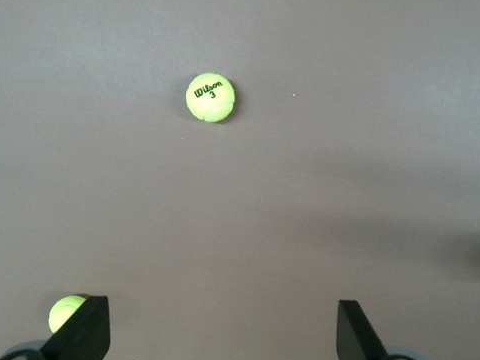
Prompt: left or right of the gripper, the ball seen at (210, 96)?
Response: Left.

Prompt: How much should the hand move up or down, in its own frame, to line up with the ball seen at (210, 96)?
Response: 13.7 centimeters up.

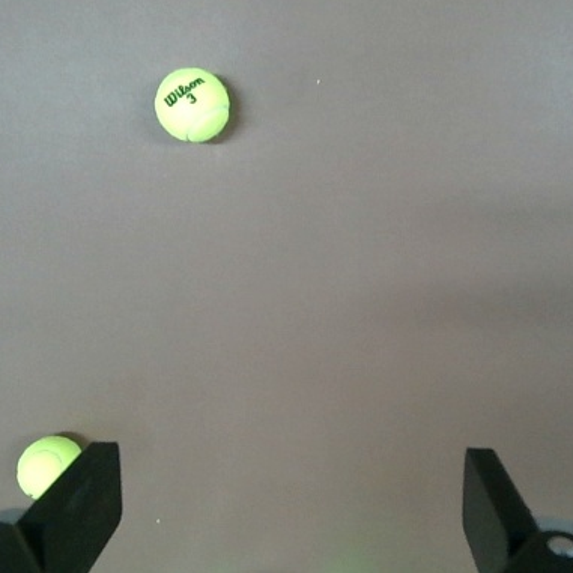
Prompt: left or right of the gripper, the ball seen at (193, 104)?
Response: Left.

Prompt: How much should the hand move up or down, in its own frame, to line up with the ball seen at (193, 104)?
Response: 17.1 centimeters up.

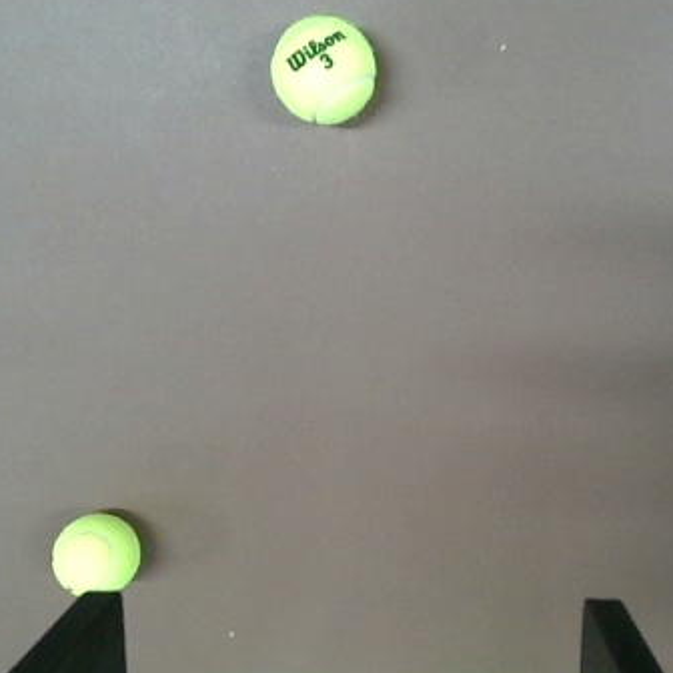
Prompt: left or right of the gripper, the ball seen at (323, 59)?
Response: Left.

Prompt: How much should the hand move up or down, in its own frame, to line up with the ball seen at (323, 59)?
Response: 21.6 centimeters up.

